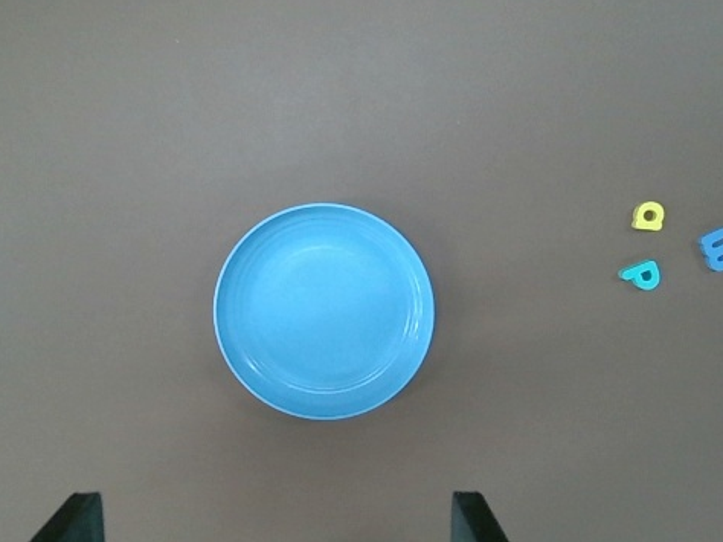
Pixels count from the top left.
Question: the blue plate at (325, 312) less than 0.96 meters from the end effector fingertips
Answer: Yes.

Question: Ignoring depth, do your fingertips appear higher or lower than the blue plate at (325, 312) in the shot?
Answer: Lower.

